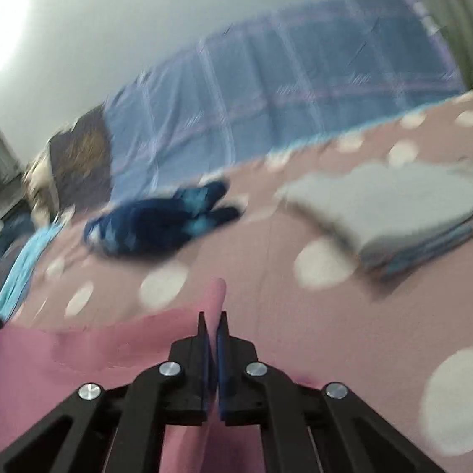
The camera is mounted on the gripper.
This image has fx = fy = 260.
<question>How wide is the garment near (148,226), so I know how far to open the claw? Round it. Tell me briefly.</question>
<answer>Looks like 8 cm.</answer>
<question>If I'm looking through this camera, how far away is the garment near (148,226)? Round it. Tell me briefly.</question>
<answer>Maybe 35 cm.</answer>
